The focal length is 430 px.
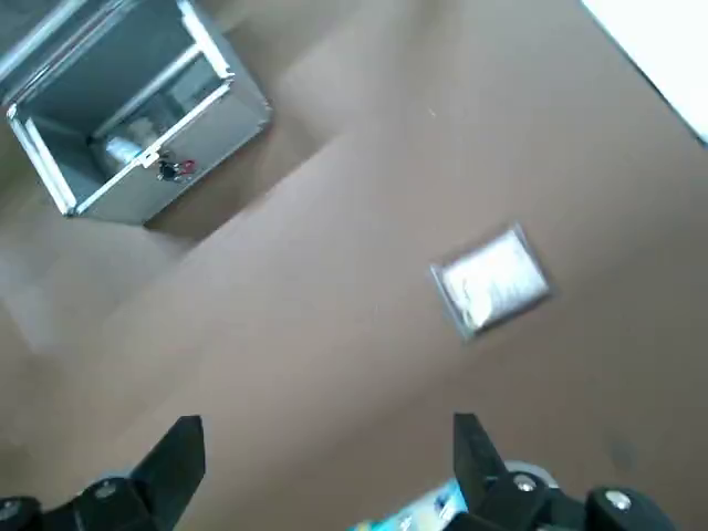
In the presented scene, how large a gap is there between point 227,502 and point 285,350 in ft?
0.734

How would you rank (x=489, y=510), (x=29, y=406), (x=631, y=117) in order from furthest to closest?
(x=29, y=406), (x=631, y=117), (x=489, y=510)

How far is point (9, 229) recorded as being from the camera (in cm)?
64.5

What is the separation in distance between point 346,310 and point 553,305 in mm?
240

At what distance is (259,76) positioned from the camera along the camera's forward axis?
0.558 metres

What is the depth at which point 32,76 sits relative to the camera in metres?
0.485

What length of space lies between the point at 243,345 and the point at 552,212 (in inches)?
16.19

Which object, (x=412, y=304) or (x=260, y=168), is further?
(x=260, y=168)

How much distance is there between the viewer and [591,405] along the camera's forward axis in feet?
1.546

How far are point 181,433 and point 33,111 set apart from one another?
1.854 ft

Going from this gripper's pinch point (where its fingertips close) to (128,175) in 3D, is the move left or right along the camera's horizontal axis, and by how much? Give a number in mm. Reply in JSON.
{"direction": "left", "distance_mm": 242}

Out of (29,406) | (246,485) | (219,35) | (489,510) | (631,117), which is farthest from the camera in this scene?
(29,406)

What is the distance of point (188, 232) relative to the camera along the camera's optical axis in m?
0.579

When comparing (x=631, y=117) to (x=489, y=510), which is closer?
(x=489, y=510)

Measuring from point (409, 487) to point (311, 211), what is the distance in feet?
1.175

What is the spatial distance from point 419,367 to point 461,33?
0.400 metres

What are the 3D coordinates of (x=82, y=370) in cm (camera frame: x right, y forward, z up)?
(-39.6, 61.6, -14.9)

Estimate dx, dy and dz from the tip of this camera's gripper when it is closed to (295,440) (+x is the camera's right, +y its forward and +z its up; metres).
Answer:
(-0.067, 0.390, -0.167)

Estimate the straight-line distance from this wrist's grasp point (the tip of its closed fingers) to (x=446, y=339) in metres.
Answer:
0.370

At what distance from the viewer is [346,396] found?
531mm

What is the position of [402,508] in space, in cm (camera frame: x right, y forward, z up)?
(5.7, 51.6, -29.2)

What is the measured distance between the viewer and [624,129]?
0.465 m

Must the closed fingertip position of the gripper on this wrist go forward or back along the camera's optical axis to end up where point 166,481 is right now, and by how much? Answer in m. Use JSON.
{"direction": "back", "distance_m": 0.045}

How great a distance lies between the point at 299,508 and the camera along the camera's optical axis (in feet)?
1.785

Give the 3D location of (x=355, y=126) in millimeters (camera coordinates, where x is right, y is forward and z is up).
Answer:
(0, 530, 174)

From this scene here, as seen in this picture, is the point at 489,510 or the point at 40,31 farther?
the point at 40,31

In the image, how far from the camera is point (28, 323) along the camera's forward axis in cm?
63.7
